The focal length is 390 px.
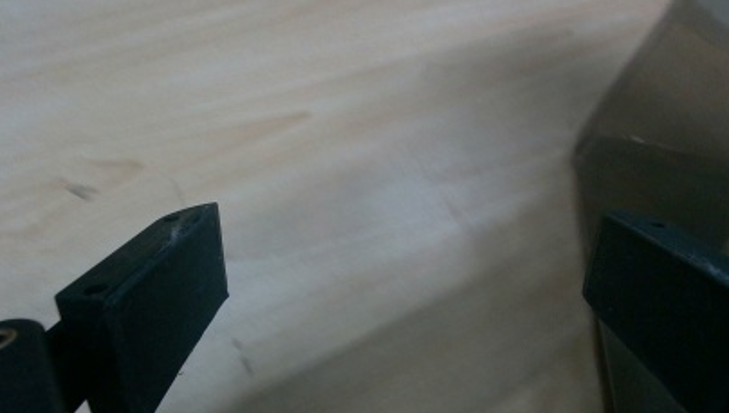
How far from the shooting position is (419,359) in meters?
0.131

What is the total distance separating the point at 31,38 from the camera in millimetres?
180

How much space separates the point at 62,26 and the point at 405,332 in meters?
0.210

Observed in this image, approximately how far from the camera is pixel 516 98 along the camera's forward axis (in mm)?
202

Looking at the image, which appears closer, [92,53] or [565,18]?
[92,53]

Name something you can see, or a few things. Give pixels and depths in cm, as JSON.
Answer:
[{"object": "smoky plastic wall", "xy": [672, 145], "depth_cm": 19.9}]

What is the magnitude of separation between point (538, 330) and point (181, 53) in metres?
0.198

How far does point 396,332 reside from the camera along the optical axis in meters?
0.135

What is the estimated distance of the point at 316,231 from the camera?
150 mm

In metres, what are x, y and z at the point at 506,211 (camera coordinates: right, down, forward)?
(0.060, 0.002, 0.166)

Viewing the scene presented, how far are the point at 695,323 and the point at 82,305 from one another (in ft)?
0.325

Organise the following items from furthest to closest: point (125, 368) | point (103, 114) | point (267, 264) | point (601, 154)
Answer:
point (601, 154) > point (103, 114) > point (267, 264) > point (125, 368)

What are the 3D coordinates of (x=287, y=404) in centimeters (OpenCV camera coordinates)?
(-2.4, 6.1, 12.0)

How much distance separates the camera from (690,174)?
0.624 feet

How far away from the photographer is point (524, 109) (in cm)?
19.8

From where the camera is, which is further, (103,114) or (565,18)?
(565,18)

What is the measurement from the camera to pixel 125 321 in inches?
2.44

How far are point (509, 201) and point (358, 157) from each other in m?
0.068
